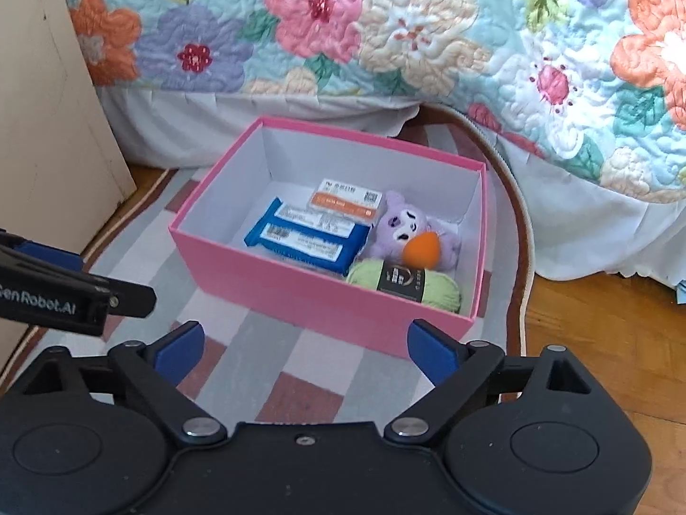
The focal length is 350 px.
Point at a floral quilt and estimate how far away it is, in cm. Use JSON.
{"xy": [547, 28], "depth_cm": 23.4}
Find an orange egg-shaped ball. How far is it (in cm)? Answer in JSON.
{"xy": [421, 253], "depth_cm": 35.8}
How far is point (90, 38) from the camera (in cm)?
36.9
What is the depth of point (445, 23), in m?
0.27
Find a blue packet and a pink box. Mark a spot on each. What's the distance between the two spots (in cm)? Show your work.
Blue packet: at (324, 240), depth ≈ 38.1 cm
Pink box: at (282, 159), depth ≈ 47.0 cm
Gap in the image plane ≈ 12.3 cm
Depth gap = 47.0 - 38.1 = 8.9 cm
Total distance = sqrt(gap in the image plane^2 + depth gap^2) = sqrt(12.3^2 + 8.9^2) = 15.2 cm
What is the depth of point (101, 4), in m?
0.33
